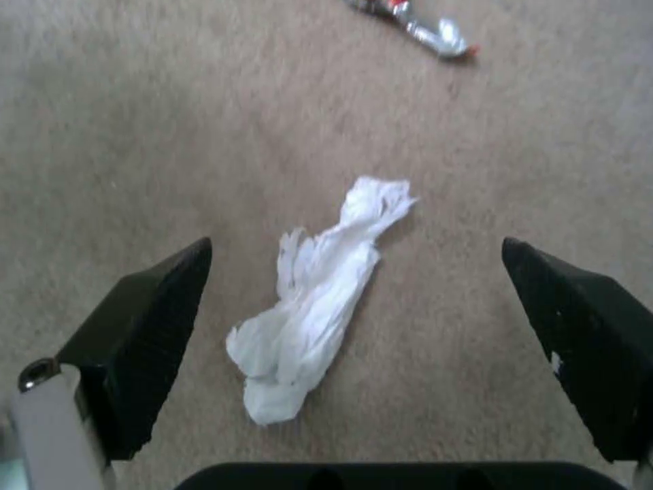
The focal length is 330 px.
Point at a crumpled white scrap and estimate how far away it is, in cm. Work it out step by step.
Position in the image: (313, 306)
Edge pixels: (277, 272), (352, 314)
Apparent size = sqrt((352 - 277)**2 + (314 - 272)**2) = 86 px
Real size ~ 4.3 cm
Depth = focal length * real size / apparent size = 330 * 4.3 / 86 = 16.5 cm
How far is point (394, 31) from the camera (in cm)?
23.5
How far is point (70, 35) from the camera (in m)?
0.24
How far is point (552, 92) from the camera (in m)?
0.22
